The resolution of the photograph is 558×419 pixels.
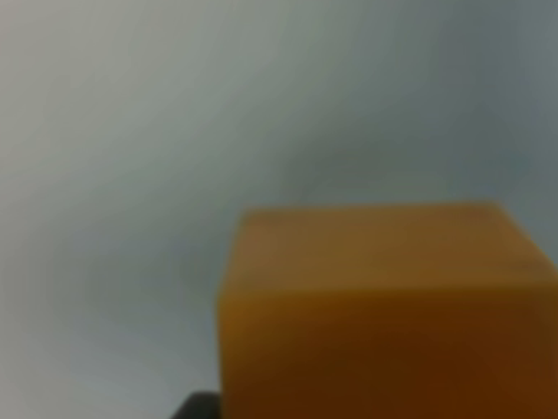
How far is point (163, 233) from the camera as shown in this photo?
0.17m

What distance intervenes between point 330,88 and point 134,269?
0.170ft

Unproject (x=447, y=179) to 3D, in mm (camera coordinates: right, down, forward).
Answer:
(34, -6, 174)

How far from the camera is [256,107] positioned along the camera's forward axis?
0.16 m

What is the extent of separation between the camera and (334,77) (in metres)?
0.16

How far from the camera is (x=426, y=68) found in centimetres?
16.4

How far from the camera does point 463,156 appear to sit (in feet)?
0.57

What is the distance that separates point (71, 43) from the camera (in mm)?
155

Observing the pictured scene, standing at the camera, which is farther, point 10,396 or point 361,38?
point 10,396

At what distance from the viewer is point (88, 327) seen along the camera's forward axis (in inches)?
6.98

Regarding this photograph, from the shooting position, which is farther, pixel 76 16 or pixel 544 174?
pixel 544 174

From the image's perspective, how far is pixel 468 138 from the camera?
0.17 m

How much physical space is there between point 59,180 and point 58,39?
0.03m

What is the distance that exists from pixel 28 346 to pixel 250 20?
0.08 metres

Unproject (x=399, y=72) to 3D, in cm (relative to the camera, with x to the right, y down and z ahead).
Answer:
(2.3, -2.6, 16.4)

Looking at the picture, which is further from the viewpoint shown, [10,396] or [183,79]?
[10,396]

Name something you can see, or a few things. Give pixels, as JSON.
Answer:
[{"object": "orange cube", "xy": [390, 369]}]
